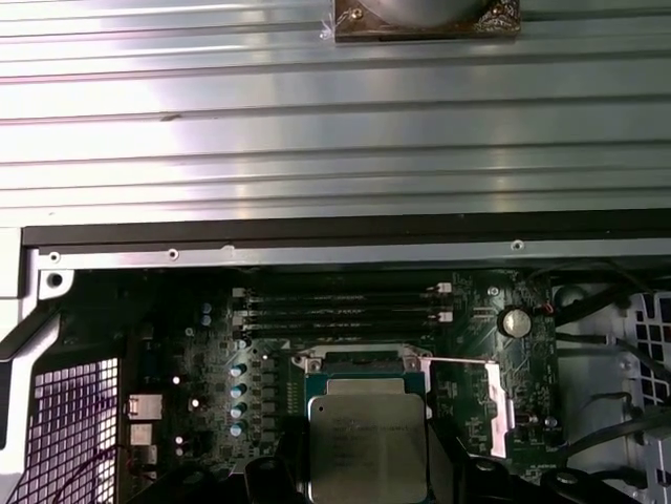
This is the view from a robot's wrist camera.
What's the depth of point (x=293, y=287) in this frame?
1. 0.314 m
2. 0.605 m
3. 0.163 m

1

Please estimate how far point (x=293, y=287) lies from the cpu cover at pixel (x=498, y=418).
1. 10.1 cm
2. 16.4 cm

2

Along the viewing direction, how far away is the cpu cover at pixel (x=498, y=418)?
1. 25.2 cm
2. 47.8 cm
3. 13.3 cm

1

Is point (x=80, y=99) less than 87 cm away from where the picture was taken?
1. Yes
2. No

1

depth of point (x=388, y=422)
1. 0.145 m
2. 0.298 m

1

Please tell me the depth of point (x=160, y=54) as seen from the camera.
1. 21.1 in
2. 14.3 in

2

